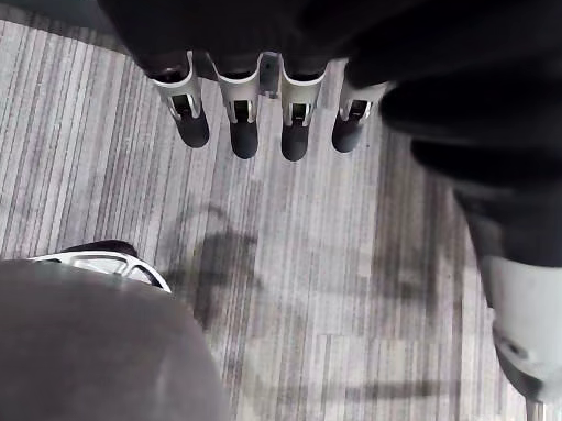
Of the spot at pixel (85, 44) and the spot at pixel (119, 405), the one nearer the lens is the spot at pixel (119, 405).
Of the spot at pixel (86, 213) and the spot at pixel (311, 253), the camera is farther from the spot at pixel (311, 253).
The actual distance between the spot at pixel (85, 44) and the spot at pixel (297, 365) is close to 0.631 meters.
